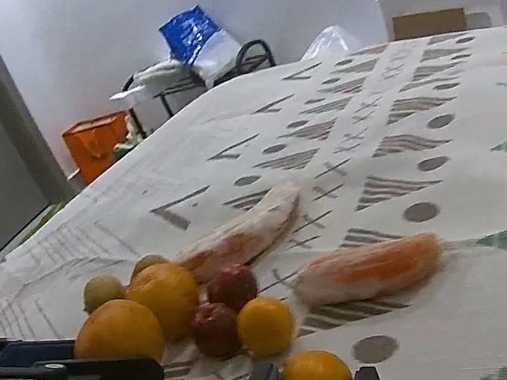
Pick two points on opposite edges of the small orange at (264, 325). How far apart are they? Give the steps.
True span ≈ 2.4 cm
Opposite edges: (237, 330), (292, 321)
Span in the image = √((292 - 237)² + (330 - 321)²) = 56 px
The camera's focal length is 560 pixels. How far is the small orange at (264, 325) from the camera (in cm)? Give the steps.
Distance from the camera = focal length · true span / span in the image = 560 · 2.4 / 56 = 24.0 cm
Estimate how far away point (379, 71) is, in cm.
48.8
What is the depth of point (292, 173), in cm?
35.8
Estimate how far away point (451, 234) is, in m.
0.261
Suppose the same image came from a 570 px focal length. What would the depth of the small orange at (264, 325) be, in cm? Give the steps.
Distance from the camera = focal length · true span / span in the image = 570 · 2.4 / 56 = 24.4 cm
